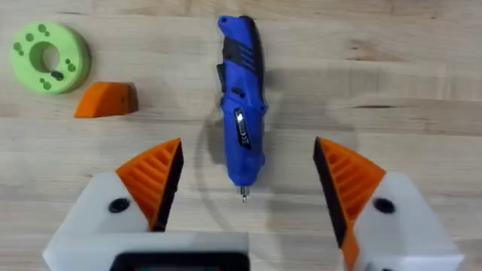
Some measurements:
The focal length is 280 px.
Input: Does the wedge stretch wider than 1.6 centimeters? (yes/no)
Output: yes
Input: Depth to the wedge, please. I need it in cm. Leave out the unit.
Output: 29.5
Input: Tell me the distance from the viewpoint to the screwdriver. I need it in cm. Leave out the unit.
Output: 31.8
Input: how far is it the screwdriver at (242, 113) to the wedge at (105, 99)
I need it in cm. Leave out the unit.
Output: 15.0
